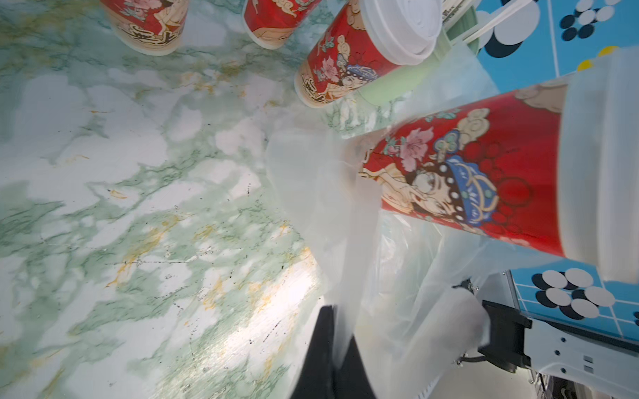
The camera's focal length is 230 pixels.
Operator: Report the point-to-point distance between the point at (121, 184) and the point at (71, 349). Answer in cm. No need to be exact. Number only.
Robot: 13
Operator: Give me the range from the camera to the point at (205, 366). Answer in cm. No need to be exact. Number only.
Robot: 26
Operator: What's the camera's distance to the point at (514, 283), in cm? No need to be exact. Number only.
Robot: 68
Operator: Is it more than 50 cm from the camera to the point at (121, 184)? Yes or no?
Robot: No
Operator: Depth reading at the point at (413, 209), in cm? No need to be exact. Number only.
Robot: 15
Operator: What distance is the point at (71, 349) from the camera at, in cm? No need to be exact. Number only.
Robot: 21
